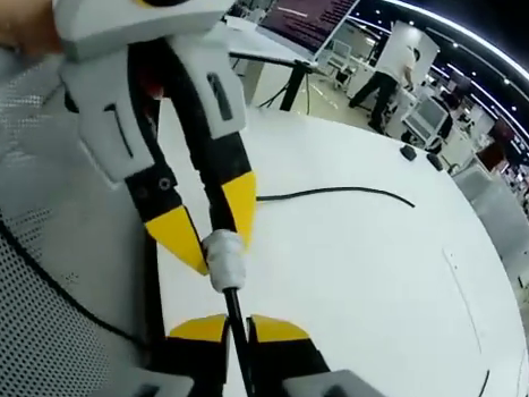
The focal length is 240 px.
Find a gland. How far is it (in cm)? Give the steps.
Position in the image: (223, 254)
Edges: (207, 263), (244, 256)
Size in the image = √((244 - 207)² + (263 - 256)²) = 38 px
True size ≈ 1.9 cm
Distance from the camera = focal length × true size / size in the image = 240 × 1.9 / 38 = 12.0 cm
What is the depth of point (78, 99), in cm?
7.5
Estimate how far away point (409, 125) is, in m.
2.231
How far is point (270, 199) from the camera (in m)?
0.343
